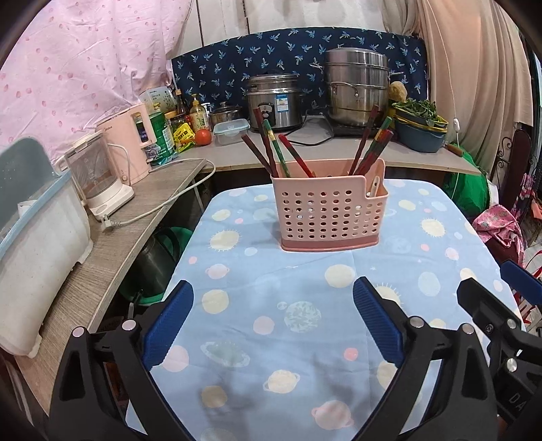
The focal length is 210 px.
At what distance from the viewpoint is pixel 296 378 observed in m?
0.201

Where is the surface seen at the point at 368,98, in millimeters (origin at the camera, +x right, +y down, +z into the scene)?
(358, -448, 617)

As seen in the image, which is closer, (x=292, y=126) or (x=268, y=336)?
(x=268, y=336)

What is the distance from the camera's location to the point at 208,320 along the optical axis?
0.918 feet

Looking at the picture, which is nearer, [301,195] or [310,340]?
[310,340]

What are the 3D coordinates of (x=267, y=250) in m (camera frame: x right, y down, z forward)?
(-0.008, 0.057, 0.381)

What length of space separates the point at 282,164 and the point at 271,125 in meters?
0.563

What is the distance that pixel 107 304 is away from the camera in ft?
0.793

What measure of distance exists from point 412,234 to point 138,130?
0.859m

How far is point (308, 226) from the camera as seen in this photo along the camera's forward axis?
0.337m

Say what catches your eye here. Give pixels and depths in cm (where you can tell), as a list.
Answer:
- rice cooker (274, 102): 74.8 cm
- pale spoon handle (374, 185): 33.3 cm
- steel steamer pot (356, 87): 59.4 cm
- pink perforated utensil basket (330, 213): 31.4 cm
- blue planet-print tablecloth (305, 305): 28.4 cm
- white bin (34, 244)

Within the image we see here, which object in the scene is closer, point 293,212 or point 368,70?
point 293,212

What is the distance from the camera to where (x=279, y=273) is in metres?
0.336

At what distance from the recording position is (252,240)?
409mm

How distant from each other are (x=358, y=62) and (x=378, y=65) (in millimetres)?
76

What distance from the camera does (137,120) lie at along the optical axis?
20.81 inches

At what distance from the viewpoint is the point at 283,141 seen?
0.251 metres

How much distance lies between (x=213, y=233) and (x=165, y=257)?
272mm
